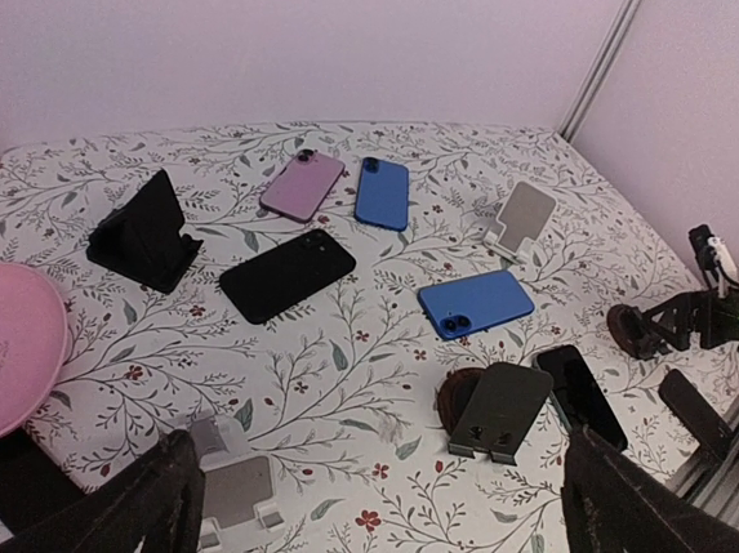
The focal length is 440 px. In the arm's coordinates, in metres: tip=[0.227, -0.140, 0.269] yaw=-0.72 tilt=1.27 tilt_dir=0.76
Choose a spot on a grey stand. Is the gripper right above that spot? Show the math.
Grey stand: at (236, 491)
Where the gripper would land: (284, 551)
Offset right in the image: about -0.040 m
Offset up in the image: about 0.029 m
Image right, in the arm's axes = (cos(yaw), sin(yaw)) = (cos(-0.72), sin(-0.72)) = (0.752, -0.659)
Image up, in the arm's axes = (-sin(yaw), cos(yaw)) = (0.659, 0.752)
Move = offset right * image right + offset up * image up = -0.040 * (0.752, -0.659) + 0.029 * (0.659, 0.752) = (-0.011, 0.048) m
New position = tip + move = (0.227, -0.140) + (-0.011, 0.048) = (0.216, -0.092) m
Distance to move = sqrt((-0.011)^2 + 0.048^2) = 0.049 m
Lined up (within 0.02 m)? 0.049 >= 0.02, so no
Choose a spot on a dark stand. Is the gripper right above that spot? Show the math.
Dark stand: at (501, 409)
Where the gripper would land: (284, 551)
Offset right in the image: about 0.169 m
Offset up in the image: about 0.123 m
Image right, in the arm's axes = (cos(yaw), sin(yaw)) = (cos(-0.72), sin(-0.72)) = (0.752, -0.659)
Image up, in the arm's axes = (-sin(yaw), cos(yaw)) = (0.659, 0.752)
Move = offset right * image right + offset up * image up = 0.169 * (0.752, -0.659) + 0.123 * (0.659, 0.752) = (0.208, -0.019) m
New position = tip + move = (0.227, -0.140) + (0.208, -0.019) = (0.435, -0.159) m
Distance to move = sqrt(0.208^2 + (-0.019)^2) = 0.209 m
Lined up (within 0.02 m)? 0.209 >= 0.02, so no
